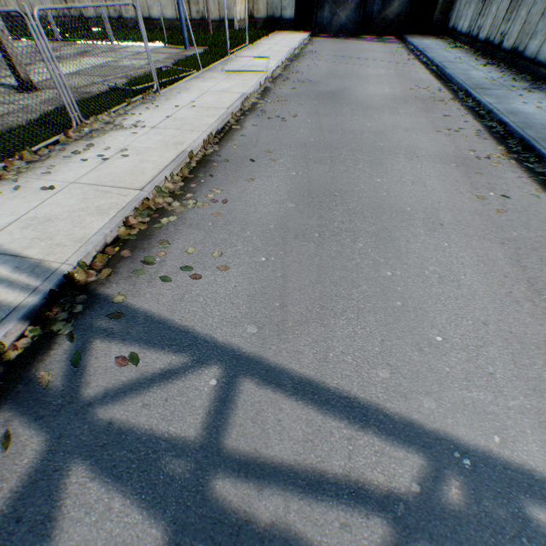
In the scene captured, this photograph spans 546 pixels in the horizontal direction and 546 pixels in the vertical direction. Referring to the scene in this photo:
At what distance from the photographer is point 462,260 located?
3.84 metres

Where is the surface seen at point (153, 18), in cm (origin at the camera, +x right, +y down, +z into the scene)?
(-988, -2113, 2266)

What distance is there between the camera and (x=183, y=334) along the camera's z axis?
2.98 m

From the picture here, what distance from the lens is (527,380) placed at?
265 cm

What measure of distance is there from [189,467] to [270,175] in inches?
195

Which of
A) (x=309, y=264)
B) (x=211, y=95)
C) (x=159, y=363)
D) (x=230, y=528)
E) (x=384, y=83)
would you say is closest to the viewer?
(x=230, y=528)

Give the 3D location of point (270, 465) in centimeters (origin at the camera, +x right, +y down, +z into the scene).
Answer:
(-2, 152, 216)

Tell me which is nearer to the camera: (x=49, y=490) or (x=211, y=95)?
(x=49, y=490)

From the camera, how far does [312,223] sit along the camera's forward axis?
14.6 ft

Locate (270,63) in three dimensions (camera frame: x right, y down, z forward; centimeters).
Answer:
(-14, -1015, 1323)

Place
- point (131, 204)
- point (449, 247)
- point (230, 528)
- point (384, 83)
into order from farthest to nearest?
1. point (384, 83)
2. point (131, 204)
3. point (449, 247)
4. point (230, 528)

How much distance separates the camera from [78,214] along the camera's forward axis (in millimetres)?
4211

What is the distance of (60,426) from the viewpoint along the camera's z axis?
2.35 meters

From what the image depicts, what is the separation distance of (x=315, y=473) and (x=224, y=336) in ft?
4.85

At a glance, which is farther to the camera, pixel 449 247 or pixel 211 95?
pixel 211 95

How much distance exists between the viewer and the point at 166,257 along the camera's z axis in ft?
12.6

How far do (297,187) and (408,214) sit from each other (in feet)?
6.68

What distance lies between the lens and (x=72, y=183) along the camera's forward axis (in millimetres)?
4875

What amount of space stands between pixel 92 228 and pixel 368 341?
404 cm

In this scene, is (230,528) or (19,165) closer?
(230,528)

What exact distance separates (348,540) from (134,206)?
4739 millimetres

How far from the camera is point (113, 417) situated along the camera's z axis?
239 cm

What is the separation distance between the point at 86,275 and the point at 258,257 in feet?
7.43
